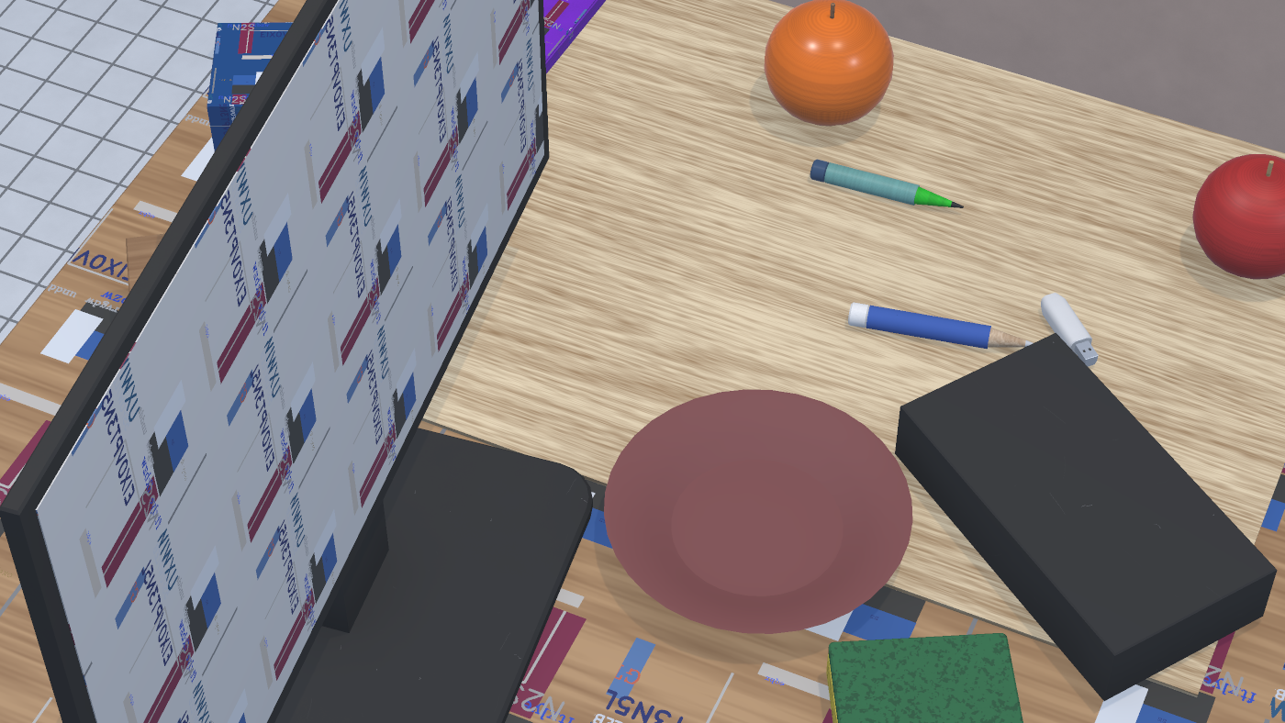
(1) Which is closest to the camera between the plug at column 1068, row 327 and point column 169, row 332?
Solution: Point column 169, row 332
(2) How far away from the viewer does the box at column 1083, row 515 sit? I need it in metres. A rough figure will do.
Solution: 1.3 m
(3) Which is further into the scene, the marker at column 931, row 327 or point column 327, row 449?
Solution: The marker at column 931, row 327
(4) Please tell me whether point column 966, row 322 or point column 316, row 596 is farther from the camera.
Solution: Point column 966, row 322
